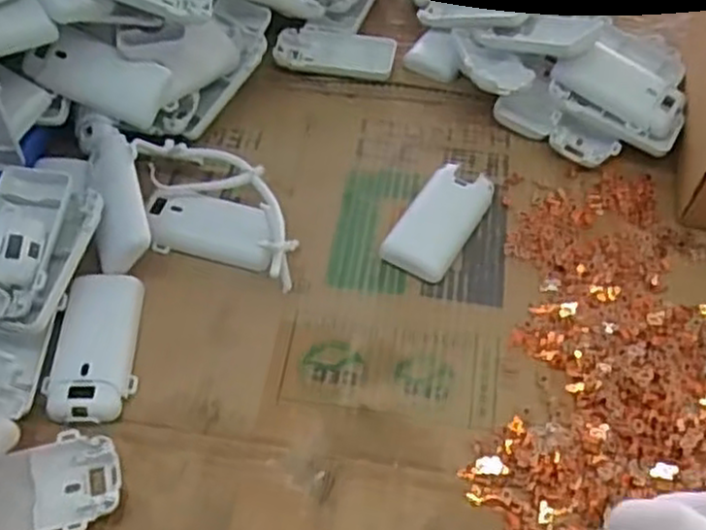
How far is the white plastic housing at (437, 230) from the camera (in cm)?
49.9
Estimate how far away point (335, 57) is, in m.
0.59
